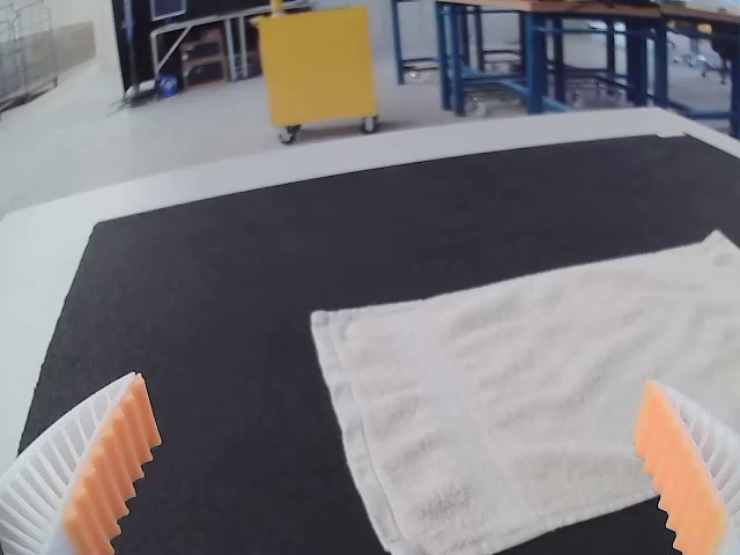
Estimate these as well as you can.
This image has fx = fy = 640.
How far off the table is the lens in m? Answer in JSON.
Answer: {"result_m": 0.270}
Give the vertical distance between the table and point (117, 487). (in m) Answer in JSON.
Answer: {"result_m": 0.194}
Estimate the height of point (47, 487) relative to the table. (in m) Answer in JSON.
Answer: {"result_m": 0.205}
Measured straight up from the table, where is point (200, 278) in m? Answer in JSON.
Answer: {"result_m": 0.000}
